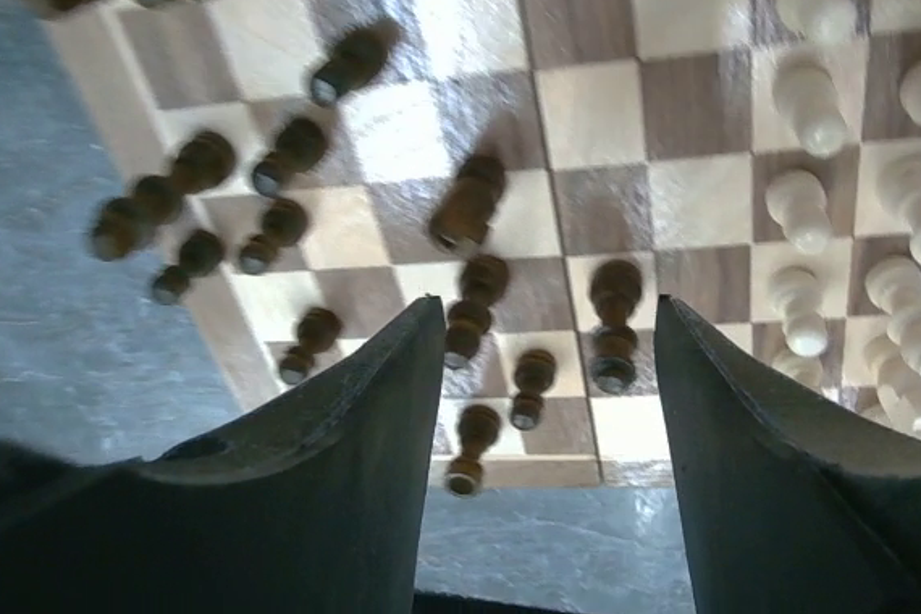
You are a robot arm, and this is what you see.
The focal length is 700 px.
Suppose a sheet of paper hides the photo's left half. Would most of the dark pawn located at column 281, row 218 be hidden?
Yes
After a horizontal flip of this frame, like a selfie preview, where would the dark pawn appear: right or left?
Right
